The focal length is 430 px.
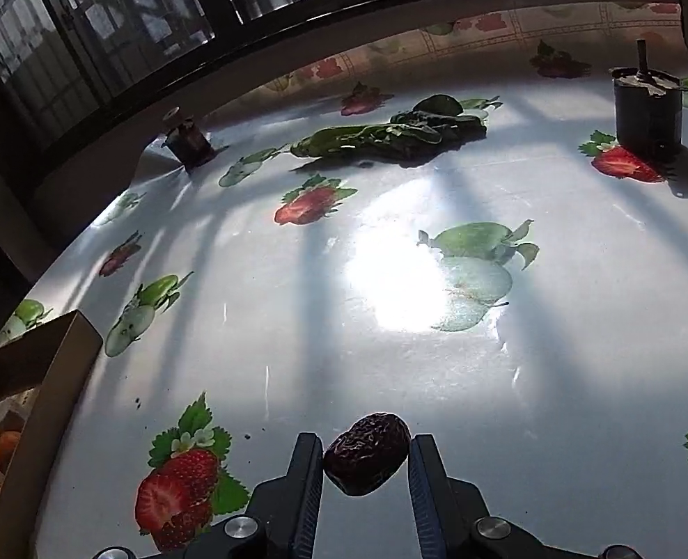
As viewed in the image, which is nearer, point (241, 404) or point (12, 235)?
point (241, 404)

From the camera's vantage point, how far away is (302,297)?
0.26 metres

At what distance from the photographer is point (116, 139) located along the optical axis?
141.0 cm

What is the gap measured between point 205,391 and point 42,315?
1.213 ft

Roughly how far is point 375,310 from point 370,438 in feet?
0.40

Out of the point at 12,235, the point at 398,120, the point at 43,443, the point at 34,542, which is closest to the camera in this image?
the point at 34,542

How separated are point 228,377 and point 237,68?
1217 millimetres

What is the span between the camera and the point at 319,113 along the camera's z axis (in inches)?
22.63

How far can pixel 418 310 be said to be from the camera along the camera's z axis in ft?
0.72

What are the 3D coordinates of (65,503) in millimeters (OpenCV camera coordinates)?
(-180, 134, 201)

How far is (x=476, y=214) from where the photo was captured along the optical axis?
0.27m

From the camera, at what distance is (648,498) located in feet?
0.35

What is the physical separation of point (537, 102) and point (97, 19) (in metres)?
1.66

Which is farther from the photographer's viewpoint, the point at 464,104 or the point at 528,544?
the point at 464,104

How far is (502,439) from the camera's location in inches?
5.88

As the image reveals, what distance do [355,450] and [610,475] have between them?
0.316 feet

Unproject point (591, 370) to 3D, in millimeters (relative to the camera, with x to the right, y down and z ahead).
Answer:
(104, 36, 155)

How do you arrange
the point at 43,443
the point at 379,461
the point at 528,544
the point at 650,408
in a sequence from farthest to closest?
the point at 43,443, the point at 650,408, the point at 379,461, the point at 528,544

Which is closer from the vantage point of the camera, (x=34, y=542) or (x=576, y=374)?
(x=576, y=374)

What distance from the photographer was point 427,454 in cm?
10.0

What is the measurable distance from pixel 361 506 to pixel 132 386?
19.1 centimetres

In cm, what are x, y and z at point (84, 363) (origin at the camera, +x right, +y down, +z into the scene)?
(-21.3, 6.2, 29.8)

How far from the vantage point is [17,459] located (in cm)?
20.1
